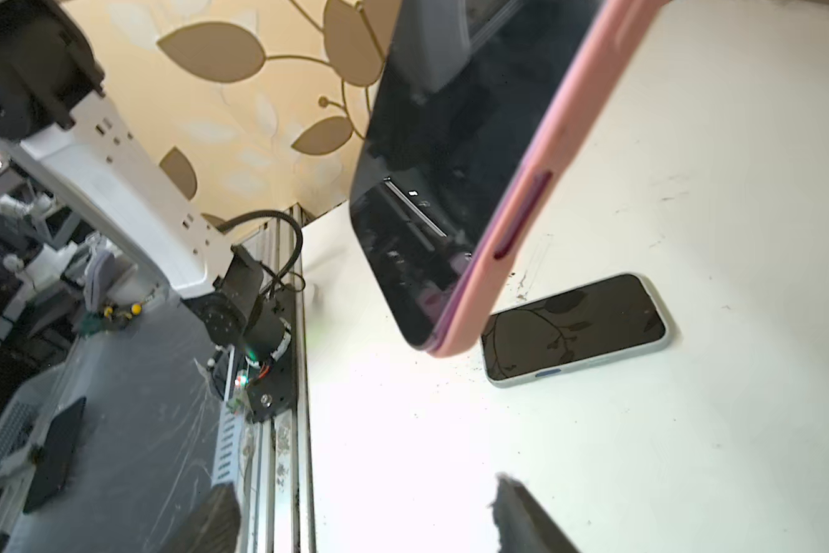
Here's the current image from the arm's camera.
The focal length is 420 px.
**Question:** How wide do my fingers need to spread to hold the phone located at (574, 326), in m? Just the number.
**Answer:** 0.067

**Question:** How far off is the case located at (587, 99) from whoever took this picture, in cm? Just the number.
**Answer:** 7.9

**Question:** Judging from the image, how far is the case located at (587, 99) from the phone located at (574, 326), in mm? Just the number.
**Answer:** 334

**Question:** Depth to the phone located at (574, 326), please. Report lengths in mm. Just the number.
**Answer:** 370

